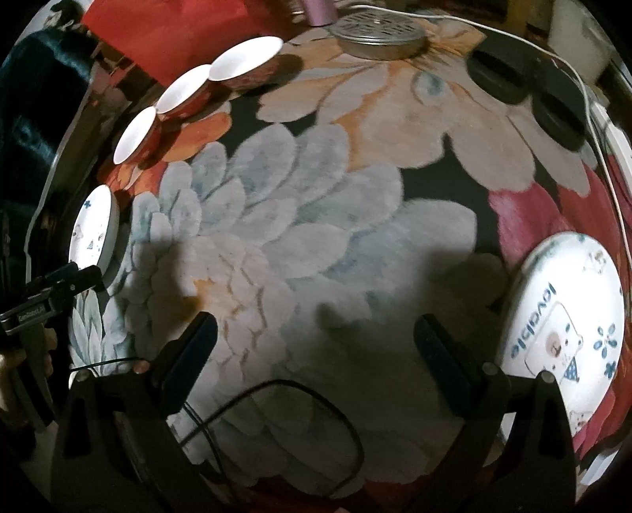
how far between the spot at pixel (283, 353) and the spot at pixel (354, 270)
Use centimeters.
About 9.2 cm, straight-line.
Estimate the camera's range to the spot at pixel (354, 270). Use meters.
0.194 m, roughly.
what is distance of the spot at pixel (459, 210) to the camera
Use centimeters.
18.1 cm.
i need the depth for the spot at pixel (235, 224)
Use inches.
The spot at pixel (235, 224) sits about 9.2 in away.
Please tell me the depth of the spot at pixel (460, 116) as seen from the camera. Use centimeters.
I'd say 20.0 cm.
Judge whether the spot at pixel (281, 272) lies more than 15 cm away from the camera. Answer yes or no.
yes
